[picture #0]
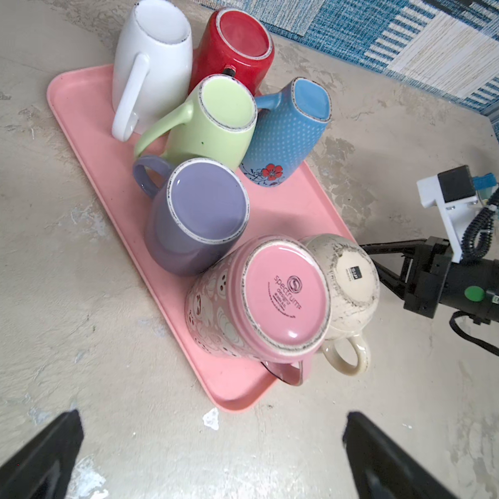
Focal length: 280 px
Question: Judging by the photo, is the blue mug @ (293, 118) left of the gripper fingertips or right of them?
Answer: Right.

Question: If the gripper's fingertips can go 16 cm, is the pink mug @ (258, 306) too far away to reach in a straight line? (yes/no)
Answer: No.

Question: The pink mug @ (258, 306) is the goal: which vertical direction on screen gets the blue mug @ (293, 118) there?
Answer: Down.

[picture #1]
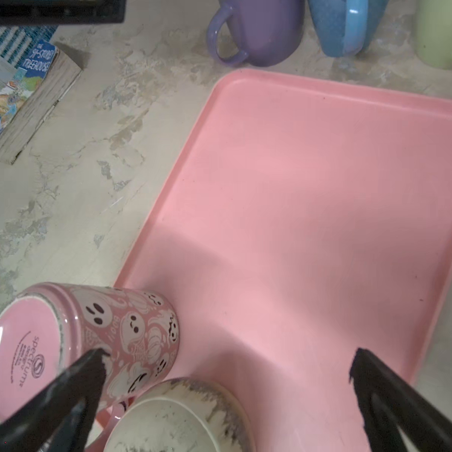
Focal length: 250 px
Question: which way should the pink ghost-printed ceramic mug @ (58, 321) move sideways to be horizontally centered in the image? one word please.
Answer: Right.

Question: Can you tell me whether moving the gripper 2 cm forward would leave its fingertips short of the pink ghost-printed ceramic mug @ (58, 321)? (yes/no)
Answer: Yes.

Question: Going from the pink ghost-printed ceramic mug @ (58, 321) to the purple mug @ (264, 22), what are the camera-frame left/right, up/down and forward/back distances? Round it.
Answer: Right by 14 cm, up by 24 cm and forward by 10 cm.

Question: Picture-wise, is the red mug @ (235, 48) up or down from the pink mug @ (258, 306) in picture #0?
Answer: Up.

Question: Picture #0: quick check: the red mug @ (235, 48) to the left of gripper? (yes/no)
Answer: No.

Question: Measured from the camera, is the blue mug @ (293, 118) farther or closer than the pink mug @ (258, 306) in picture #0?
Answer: Farther.

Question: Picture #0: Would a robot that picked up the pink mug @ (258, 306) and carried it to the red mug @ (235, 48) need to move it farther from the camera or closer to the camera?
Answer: Farther.

